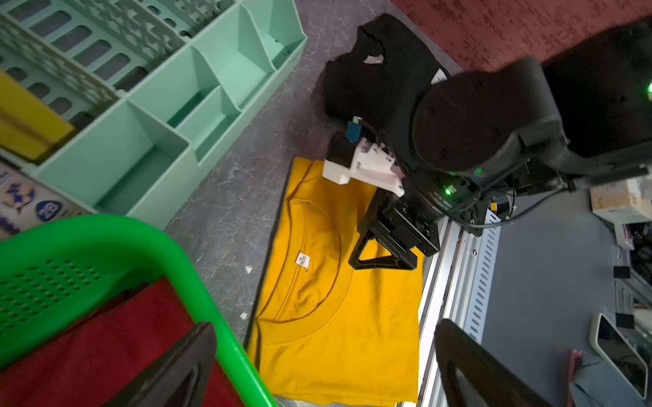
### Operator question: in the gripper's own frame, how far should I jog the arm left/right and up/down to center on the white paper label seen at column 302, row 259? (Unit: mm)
27 millimetres to the left, 106 millimetres down

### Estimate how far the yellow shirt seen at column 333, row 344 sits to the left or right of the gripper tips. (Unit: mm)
12 millimetres to the right

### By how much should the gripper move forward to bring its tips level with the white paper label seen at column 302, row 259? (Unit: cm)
approx. 16.8 centimetres

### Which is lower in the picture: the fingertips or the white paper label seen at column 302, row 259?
the fingertips

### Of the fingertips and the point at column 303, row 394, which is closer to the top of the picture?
the fingertips

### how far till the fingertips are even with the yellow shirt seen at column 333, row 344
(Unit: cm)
approx. 11.4 centimetres

